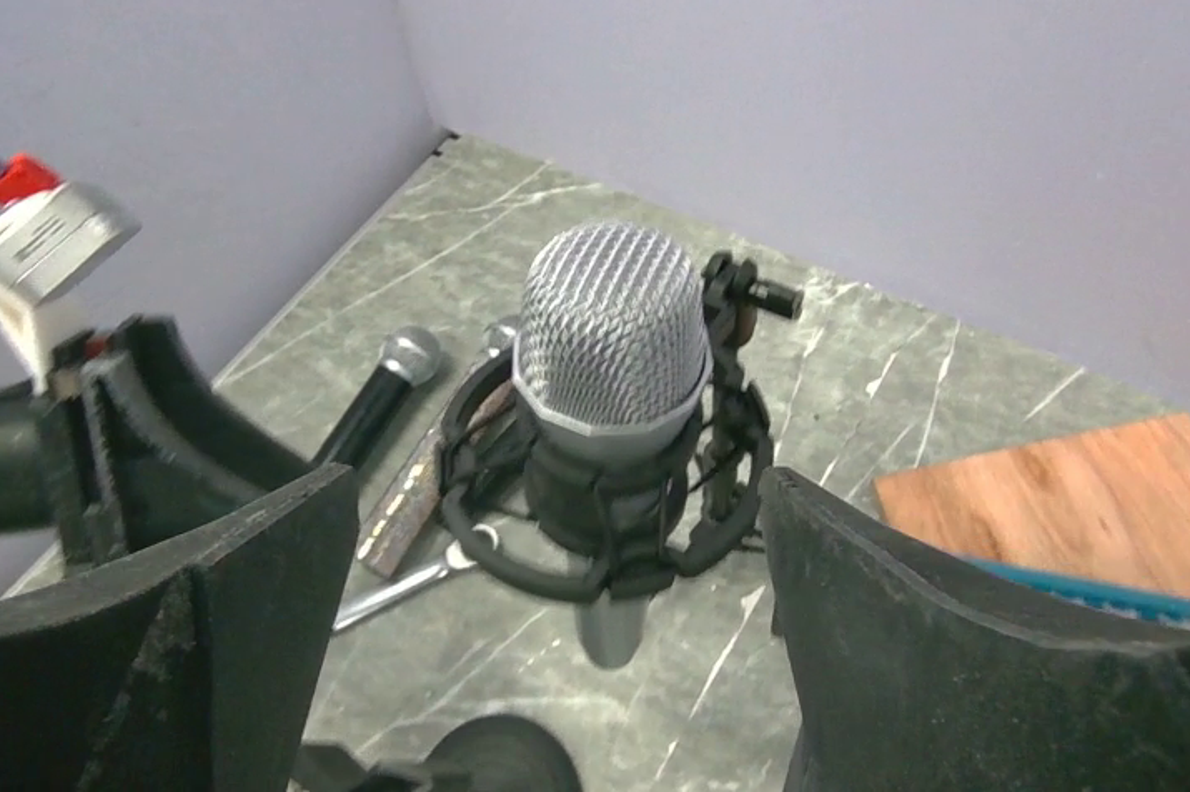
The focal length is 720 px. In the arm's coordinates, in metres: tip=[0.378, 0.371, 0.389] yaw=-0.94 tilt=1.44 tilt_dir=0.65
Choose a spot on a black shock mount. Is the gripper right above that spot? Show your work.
Black shock mount: pixel (729, 493)
Going straight down, the gripper lands at: (593, 559)
Offset right in the image: about 0.038 m
Offset up in the image: about 0.019 m
Image right, in the arm's axes = (cos(yaw), sin(yaw)) = (cos(-0.94), sin(-0.94)) = (0.590, -0.808)
Image up, in the arm's axes = (-sin(yaw), cos(yaw)) = (0.808, 0.590)
Move = offset right * image right + offset up * image up = 0.038 * (0.590, -0.808) + 0.019 * (0.808, 0.590) = (0.038, -0.019) m
Target = tip + move = (0.378, 0.371) + (0.038, -0.019) = (0.416, 0.352) m
Length of the move = sqrt(0.038^2 + (-0.019)^2) = 0.042 m
Lined up (within 0.02 m)? 0.042 >= 0.02, so no
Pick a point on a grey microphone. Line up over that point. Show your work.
Grey microphone: pixel (608, 375)
Going straight down, the gripper lands at: (593, 559)
Offset right in the image: about 0.012 m
Offset up in the image: about 0.023 m
Image right, in the arm's axes = (cos(yaw), sin(yaw)) = (cos(-0.94), sin(-0.94)) = (0.590, -0.808)
Image up, in the arm's axes = (-sin(yaw), cos(yaw)) = (0.808, 0.590)
Move = offset right * image right + offset up * image up = 0.012 * (0.590, -0.808) + 0.023 * (0.808, 0.590) = (0.026, 0.004) m
Target = tip + move = (0.378, 0.371) + (0.026, 0.004) = (0.404, 0.375) m
Length of the move = sqrt(0.026^2 + 0.004^2) = 0.026 m
Lined up to begin with (within 0.02 m)? 0.026 >= 0.02, so no
